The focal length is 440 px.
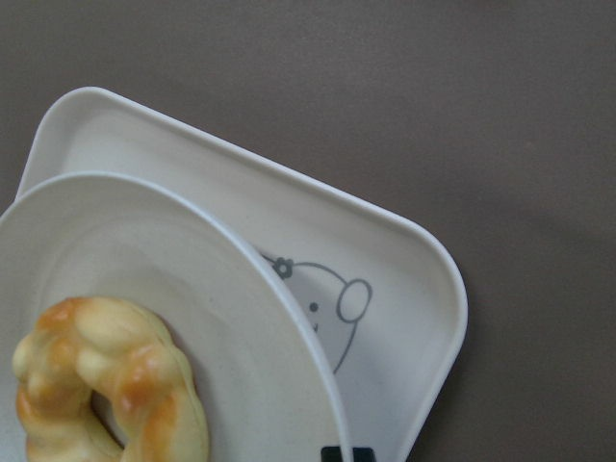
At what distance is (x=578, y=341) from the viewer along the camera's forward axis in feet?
0.49

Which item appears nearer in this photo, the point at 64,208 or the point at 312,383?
the point at 312,383

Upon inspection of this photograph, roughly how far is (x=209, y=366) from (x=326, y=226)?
7.4cm

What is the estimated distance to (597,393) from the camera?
0.482 feet

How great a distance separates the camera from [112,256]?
0.611 ft

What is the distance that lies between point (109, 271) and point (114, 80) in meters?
0.10

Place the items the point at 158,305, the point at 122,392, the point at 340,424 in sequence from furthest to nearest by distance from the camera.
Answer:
the point at 158,305 > the point at 122,392 > the point at 340,424

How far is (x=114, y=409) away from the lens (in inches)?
6.61

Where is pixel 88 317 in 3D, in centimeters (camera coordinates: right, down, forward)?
(-8.6, 3.4, 17.3)

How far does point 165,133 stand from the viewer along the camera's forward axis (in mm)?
207

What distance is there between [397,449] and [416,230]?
0.267 ft

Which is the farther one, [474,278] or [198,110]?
[198,110]

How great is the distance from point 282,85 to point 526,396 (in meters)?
0.15

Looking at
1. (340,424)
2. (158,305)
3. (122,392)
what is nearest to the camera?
(340,424)

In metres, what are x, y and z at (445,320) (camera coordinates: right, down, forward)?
(0.049, 0.033, 0.159)

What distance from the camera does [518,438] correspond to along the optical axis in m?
0.15

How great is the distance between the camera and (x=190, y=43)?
206 millimetres

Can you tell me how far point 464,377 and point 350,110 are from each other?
0.362 feet

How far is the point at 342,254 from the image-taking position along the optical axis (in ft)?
0.58

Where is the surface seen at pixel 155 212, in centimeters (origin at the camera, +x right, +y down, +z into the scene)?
(-5.9, -0.7, 17.0)

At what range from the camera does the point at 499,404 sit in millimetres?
158

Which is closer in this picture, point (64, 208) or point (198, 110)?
point (64, 208)

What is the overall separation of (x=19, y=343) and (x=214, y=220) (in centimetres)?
10.8
